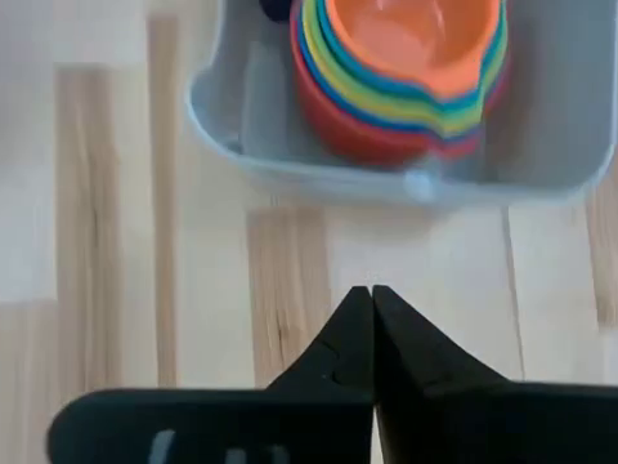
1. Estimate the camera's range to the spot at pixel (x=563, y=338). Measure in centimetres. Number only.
20.5
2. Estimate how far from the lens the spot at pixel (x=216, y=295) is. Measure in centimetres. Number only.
19.8
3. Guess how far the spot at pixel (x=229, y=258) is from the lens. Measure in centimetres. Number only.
20.1
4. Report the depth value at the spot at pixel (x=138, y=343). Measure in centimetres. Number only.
19.4
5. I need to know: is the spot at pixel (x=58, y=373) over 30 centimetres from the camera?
no
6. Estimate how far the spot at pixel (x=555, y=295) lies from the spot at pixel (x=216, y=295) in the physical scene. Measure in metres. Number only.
0.168
